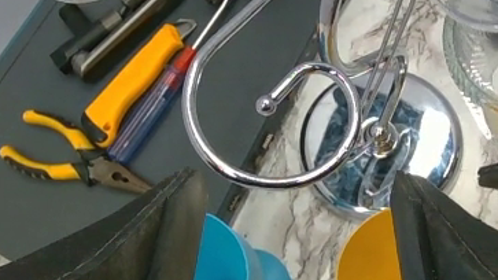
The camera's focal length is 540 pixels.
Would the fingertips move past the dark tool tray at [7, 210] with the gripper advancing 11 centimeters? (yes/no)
no
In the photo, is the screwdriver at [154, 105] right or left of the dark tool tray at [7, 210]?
right
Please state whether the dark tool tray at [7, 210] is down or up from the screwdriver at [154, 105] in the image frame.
down
